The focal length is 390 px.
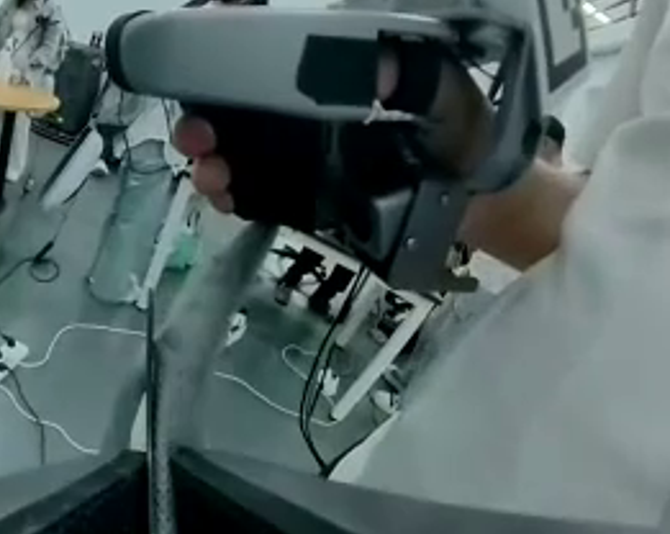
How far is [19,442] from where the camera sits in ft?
2.742

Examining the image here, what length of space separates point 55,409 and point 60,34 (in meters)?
2.343

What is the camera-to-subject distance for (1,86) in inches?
59.74

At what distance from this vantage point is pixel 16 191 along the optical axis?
2.032m

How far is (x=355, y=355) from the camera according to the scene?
259.6 cm

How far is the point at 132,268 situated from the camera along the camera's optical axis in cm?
165.2

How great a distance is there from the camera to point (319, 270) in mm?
3284

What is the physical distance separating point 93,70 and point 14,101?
237.6cm

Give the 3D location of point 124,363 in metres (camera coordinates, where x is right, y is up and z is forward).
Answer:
(-0.826, -0.409, 1.395)

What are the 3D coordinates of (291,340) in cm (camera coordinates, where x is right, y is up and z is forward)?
(-24.0, -43.0, 231.3)

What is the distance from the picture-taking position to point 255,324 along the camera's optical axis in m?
2.250

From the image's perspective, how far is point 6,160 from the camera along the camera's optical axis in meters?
1.884

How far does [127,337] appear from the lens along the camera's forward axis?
5.013 feet

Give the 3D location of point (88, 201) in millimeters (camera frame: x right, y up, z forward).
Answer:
(-1787, 520, 2469)
